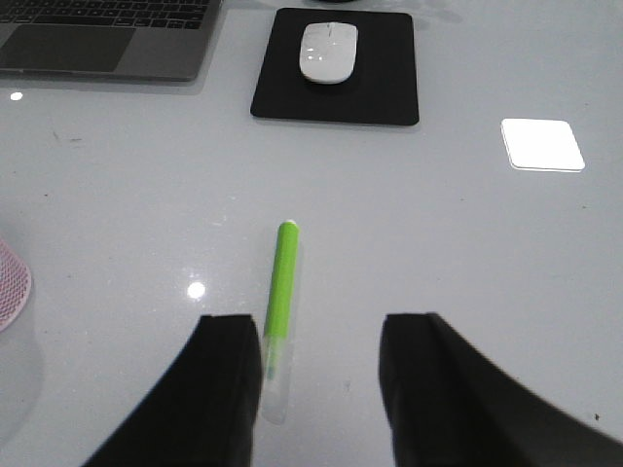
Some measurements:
Find the depth of the spot at (298, 362).
A) 31 centimeters
B) 62 centimeters
C) 16 centimeters
A)
From this vantage point, how far off is the spot at (585, 41)?
A) 25 centimeters
B) 55 centimeters
B)
does the spot at (371, 99) exceed 22 centimeters in distance from the camera
A) No
B) Yes
B)
I wonder if the spot at (95, 41) is further away from the camera than the spot at (161, 178).
A) Yes
B) No
A)
What's the camera depth reading for the spot at (160, 39)?
A) 36 centimeters
B) 54 centimeters
C) 80 centimeters
B)
Is the spot at (286, 173) more distant from the camera than 22 centimeters?
A) No
B) Yes
B)
